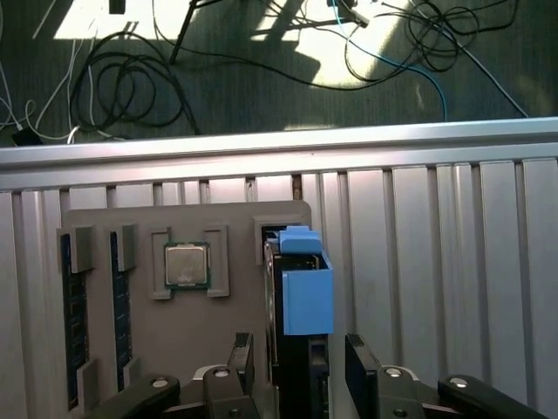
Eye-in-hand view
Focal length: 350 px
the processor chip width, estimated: 3cm
